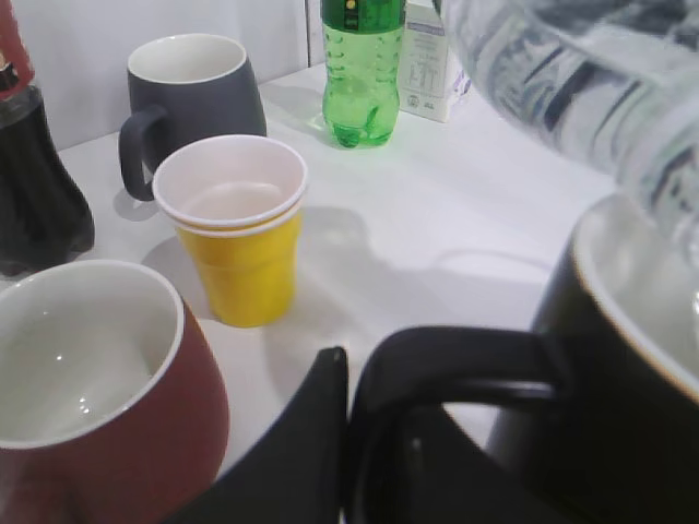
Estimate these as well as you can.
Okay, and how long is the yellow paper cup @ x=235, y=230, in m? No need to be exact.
0.10
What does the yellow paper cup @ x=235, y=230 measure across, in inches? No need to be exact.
2
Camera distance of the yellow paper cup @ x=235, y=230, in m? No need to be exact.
0.23
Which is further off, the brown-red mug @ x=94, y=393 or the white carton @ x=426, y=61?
white carton
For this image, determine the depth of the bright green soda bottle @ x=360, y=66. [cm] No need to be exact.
40
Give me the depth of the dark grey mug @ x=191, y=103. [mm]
345
